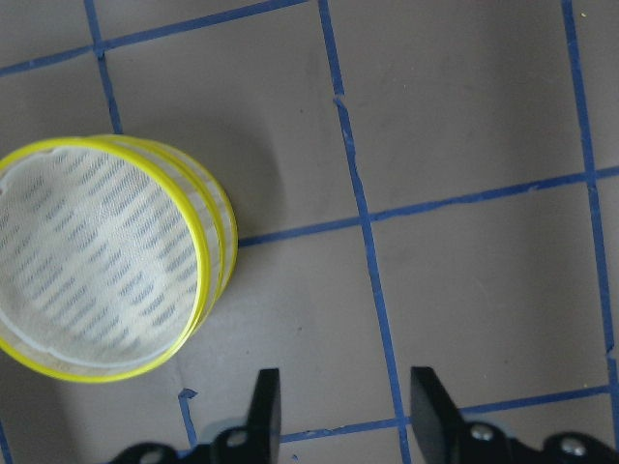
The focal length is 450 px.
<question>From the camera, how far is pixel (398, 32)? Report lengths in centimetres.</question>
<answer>Roughly 45.5 cm.</answer>
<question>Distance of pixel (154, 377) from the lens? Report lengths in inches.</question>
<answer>Roughly 20.6 in.</answer>
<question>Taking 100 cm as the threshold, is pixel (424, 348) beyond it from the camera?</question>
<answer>No.</answer>
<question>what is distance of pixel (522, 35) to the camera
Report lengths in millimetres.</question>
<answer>Roughly 448 mm.</answer>
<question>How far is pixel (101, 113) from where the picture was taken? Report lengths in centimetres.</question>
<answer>Roughly 48.6 cm.</answer>
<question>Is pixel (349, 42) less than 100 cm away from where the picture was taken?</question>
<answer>Yes.</answer>
